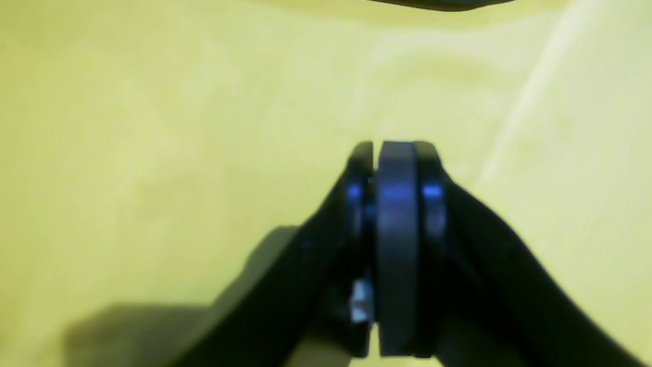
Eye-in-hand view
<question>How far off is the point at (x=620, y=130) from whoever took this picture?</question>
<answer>11.0 inches.</answer>
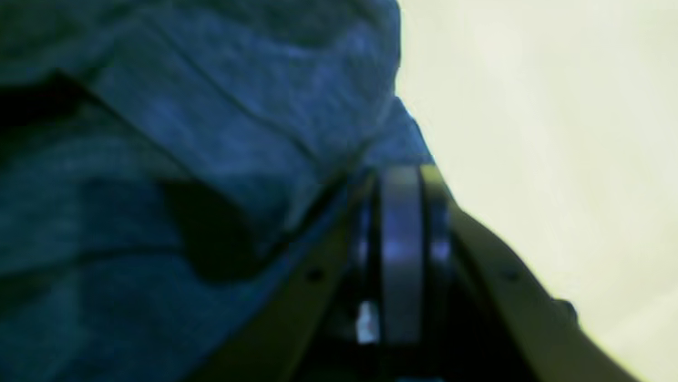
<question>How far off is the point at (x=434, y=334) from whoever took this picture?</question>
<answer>3.7 inches.</answer>
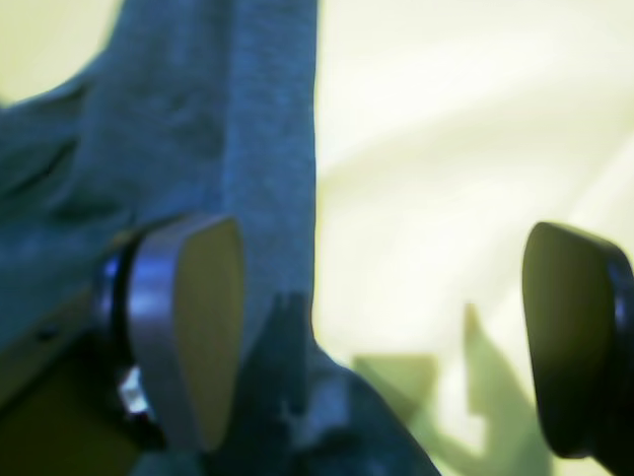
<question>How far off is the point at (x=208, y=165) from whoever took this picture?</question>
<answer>9.0 inches.</answer>
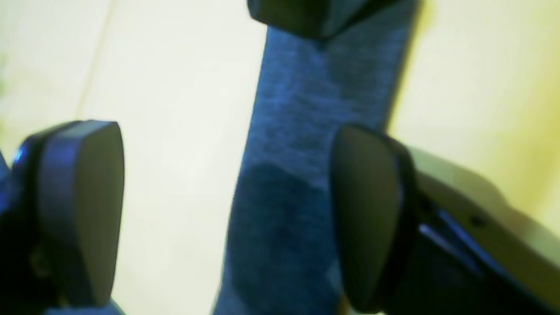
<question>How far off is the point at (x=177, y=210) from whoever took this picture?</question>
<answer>7.2 inches.</answer>
